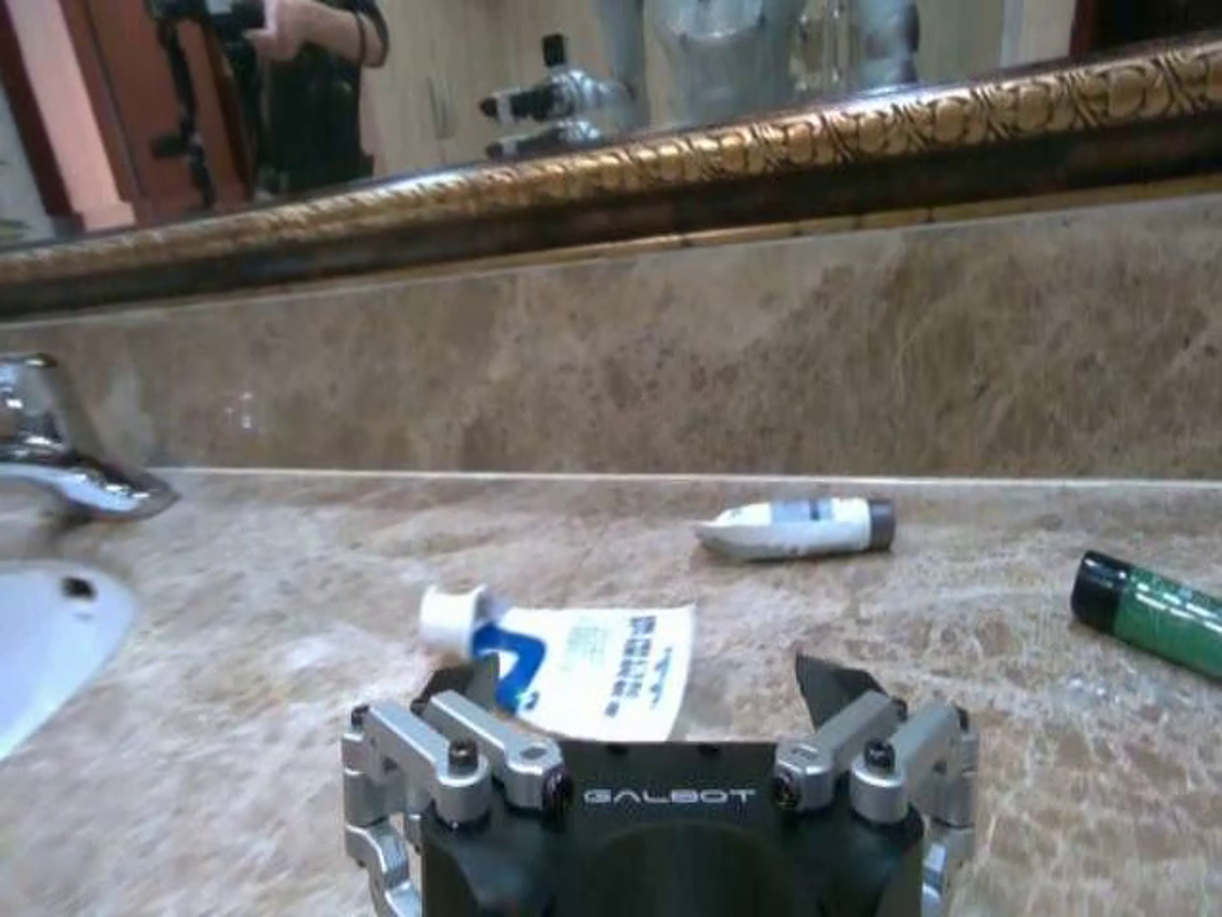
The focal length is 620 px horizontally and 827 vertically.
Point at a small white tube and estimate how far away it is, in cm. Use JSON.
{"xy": [793, 524], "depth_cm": 34.6}
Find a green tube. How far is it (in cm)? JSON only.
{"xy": [1146, 606], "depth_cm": 25.8}
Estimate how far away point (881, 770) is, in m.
0.125
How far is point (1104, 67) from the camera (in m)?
0.308
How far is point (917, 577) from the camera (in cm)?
32.4
